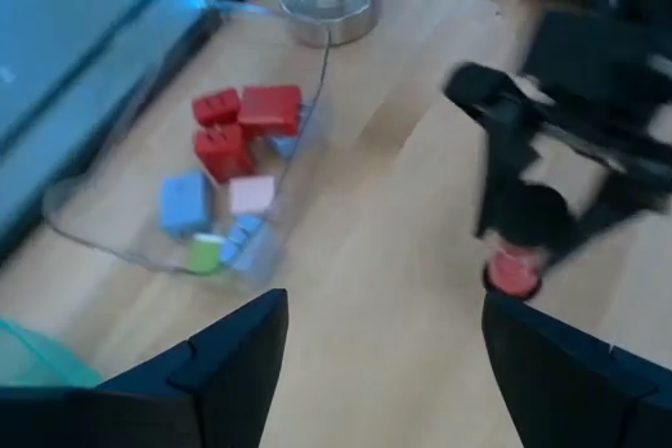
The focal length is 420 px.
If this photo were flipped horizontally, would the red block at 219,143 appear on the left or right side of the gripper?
right
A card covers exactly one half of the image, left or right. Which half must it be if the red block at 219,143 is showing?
right
